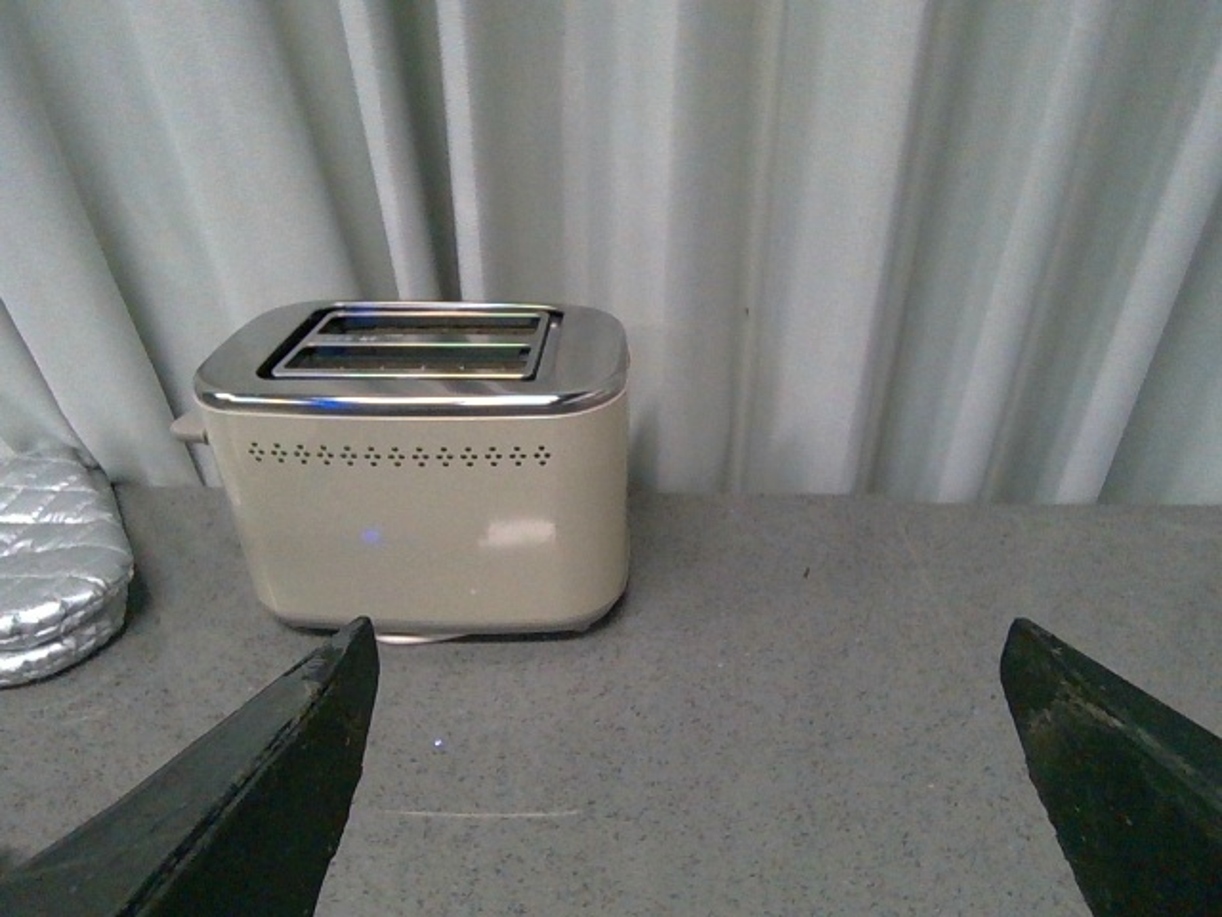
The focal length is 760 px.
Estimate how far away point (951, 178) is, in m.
0.557
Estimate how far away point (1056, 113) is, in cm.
49.6
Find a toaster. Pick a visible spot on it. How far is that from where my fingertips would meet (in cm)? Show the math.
Where the fingertips would meet: at (671, 638), depth ≈ 10.0 cm
Toaster: at (422, 457), depth ≈ 41.8 cm
Forward = object depth - fingertip depth = 41.8 - 10.0 = 31.8 cm
Right of the fingertips ≈ -11.2 cm
Down from the fingertips ≈ -2.8 cm
Distance = √(forward² + right² + down²) = √(31.8² + (-11.2)² + (-2.8)²) = 33.8 cm
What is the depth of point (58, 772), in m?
0.417
